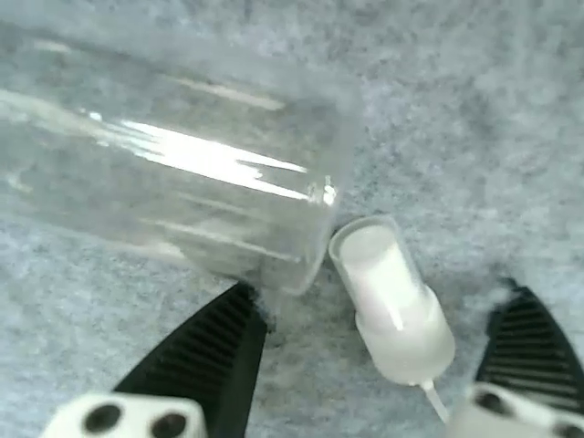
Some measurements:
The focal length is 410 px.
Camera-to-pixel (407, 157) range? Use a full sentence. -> In camera coordinates, pixel (407, 157) has a depth of 4.0 inches.
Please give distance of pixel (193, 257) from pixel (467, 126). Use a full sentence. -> Pixel (193, 257) and pixel (467, 126) are 3.3 inches apart.
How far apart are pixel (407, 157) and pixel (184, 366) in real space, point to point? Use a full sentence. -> Pixel (407, 157) and pixel (184, 366) sit about 2.8 inches from each other.
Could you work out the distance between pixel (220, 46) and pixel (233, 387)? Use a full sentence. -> Taking depth into account, pixel (220, 46) and pixel (233, 387) are 3.0 inches apart.
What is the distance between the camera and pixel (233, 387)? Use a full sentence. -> The scene depth at pixel (233, 387) is 3.5 inches.
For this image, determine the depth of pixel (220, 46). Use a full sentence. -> The camera sees pixel (220, 46) at a depth of 3.6 inches.
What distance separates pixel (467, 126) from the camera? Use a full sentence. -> The range from the camera to pixel (467, 126) is 3.7 inches.
